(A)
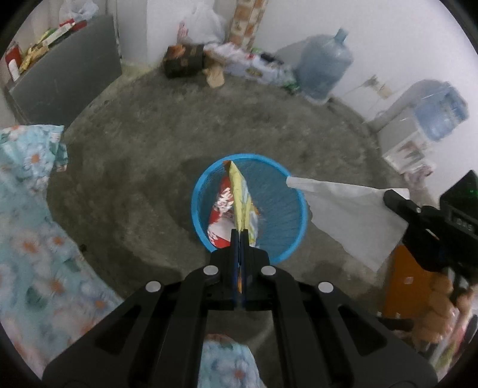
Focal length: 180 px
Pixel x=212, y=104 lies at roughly 28.9 in from the camera.
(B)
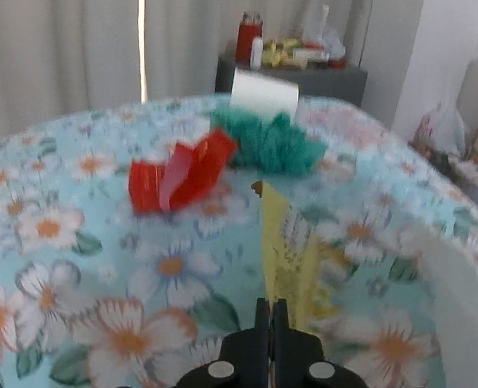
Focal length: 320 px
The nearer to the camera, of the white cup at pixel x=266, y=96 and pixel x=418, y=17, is the white cup at pixel x=266, y=96.
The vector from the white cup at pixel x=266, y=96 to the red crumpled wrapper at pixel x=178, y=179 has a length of 7.0 in.
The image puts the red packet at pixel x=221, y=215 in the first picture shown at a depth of 13.9 in.
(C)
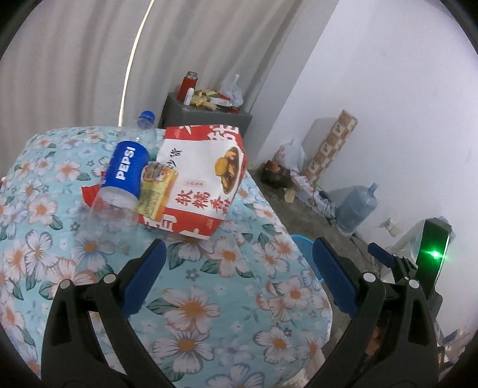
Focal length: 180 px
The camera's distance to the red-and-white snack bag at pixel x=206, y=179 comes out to 9.8 in.
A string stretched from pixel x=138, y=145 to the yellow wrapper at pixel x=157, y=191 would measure 2.9 in.
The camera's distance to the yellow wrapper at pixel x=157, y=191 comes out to 9.3 in.
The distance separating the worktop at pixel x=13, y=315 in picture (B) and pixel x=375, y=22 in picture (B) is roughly 61.4 in.
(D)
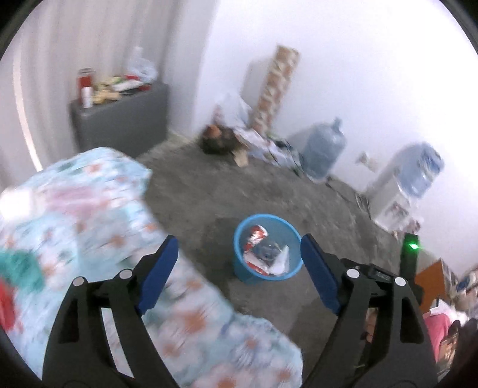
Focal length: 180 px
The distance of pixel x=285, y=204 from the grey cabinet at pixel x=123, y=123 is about 39.4 in.
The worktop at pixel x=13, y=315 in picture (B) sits 6.5 in from the camera.
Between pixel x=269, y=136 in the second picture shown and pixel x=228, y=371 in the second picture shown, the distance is 10.1 in.
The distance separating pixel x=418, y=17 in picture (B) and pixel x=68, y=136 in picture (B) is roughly 51.2 in.
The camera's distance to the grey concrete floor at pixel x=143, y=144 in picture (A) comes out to 23.7 in.
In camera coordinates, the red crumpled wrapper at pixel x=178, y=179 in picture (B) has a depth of 10.4 in.
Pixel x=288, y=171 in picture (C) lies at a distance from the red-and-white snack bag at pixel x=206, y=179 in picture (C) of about 49.7 in.
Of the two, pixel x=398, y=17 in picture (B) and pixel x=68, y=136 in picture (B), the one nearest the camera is pixel x=68, y=136 in picture (B).
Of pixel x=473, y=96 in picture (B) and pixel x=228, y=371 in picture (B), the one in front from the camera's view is pixel x=228, y=371 in picture (B).
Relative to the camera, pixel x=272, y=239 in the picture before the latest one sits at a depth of 13.4 in.
